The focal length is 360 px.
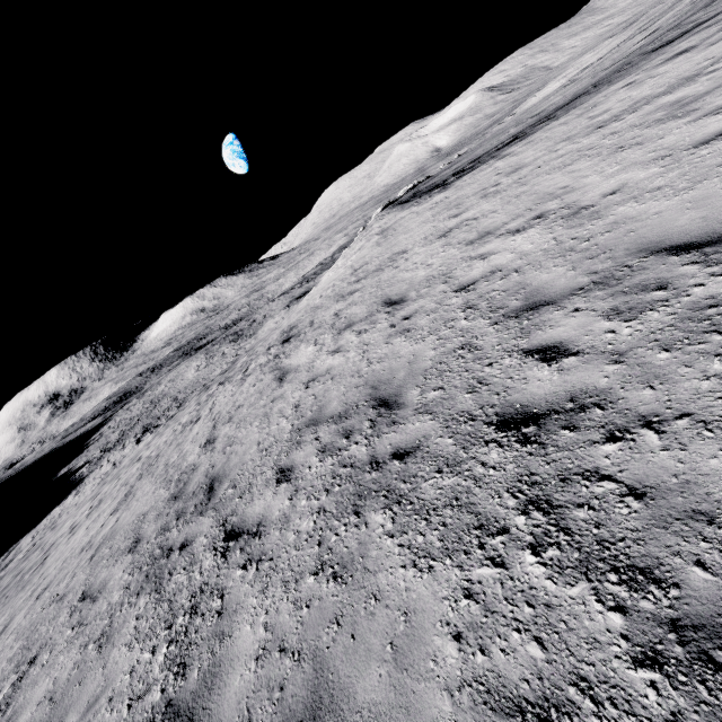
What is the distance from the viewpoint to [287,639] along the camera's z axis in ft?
10.2

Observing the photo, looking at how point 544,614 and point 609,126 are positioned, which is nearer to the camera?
point 544,614

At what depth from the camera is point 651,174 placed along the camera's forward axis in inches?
229

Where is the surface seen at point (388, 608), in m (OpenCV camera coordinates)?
(0.21, 1.89, 2.76)

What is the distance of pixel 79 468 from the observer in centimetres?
4516

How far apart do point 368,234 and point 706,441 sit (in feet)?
62.1

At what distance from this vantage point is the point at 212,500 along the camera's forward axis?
21.7 ft

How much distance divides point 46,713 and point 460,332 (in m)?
7.37

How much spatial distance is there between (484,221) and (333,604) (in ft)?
29.1

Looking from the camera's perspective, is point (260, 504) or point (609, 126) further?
point (609, 126)

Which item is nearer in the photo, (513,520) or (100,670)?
(513,520)

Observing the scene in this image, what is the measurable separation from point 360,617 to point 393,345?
16.0ft

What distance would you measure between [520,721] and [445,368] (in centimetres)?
382

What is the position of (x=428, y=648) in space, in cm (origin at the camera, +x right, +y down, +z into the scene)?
(44, 189, 237)

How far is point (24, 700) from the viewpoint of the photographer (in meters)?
5.02

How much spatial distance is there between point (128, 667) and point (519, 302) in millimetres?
6764

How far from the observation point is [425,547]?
9.85 ft

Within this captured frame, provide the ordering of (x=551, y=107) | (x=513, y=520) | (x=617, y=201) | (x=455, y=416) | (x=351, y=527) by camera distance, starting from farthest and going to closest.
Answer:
(x=551, y=107) > (x=617, y=201) > (x=455, y=416) > (x=351, y=527) > (x=513, y=520)

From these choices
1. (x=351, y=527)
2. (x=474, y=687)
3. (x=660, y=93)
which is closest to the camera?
(x=474, y=687)

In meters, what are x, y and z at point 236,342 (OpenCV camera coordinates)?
(-19.12, -2.86, 55.38)

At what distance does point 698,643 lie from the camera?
1.68 metres

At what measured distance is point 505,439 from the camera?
3441mm

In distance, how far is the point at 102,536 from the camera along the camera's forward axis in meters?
9.46
